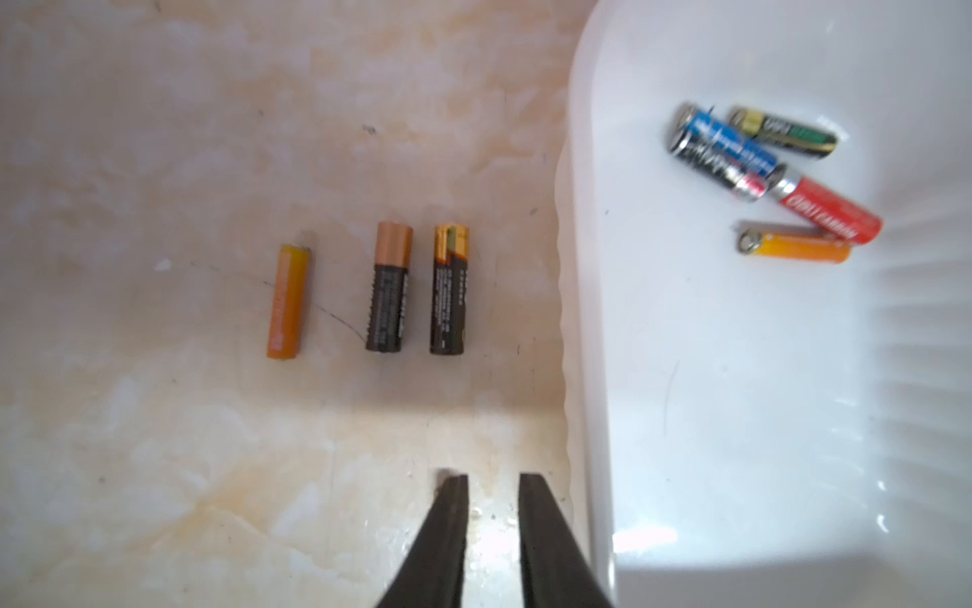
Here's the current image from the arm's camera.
1. Say the depth of the dark battery at (450,267). (in centimetres)
Roughly 13.4 cm from the viewpoint.
2. What distance along the pointing axis separates the jaws from the orange battery at (295,256) (centimetres)?
Still 6.7 cm.
3. Measure the sideways offset of the dark battery at (450,267) from the jaws. (in centimetres)
Around 1.6 cm to the left.
